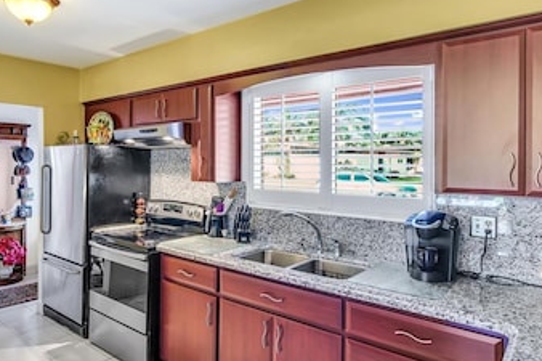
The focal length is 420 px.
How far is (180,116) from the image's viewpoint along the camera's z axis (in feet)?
10.7

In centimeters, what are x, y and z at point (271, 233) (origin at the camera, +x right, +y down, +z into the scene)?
(-2, 38, 310)

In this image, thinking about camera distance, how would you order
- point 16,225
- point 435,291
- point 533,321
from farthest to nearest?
point 16,225 > point 435,291 > point 533,321

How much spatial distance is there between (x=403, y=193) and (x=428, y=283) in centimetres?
49

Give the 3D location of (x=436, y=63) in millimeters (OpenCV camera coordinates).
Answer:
(807, -590, 2195)

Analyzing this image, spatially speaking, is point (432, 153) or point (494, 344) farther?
point (432, 153)

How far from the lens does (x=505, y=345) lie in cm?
178

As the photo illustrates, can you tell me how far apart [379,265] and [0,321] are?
3535 millimetres

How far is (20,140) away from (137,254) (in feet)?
12.3

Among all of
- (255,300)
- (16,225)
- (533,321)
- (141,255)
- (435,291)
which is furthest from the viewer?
(16,225)

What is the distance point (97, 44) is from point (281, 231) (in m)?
2.25

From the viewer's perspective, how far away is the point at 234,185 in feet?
10.9

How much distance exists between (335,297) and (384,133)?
3.07 ft

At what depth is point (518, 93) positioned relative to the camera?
2.00 meters

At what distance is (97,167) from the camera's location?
11.7 ft

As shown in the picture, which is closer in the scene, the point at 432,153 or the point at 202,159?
the point at 432,153

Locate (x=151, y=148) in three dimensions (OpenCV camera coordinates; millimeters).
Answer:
(-1164, -311, 3892)

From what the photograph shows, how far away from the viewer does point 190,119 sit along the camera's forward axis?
126 inches

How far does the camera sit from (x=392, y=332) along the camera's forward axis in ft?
6.58

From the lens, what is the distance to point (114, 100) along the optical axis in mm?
3880

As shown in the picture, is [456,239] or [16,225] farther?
[16,225]

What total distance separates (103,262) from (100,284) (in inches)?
8.1

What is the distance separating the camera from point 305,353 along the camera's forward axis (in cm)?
228
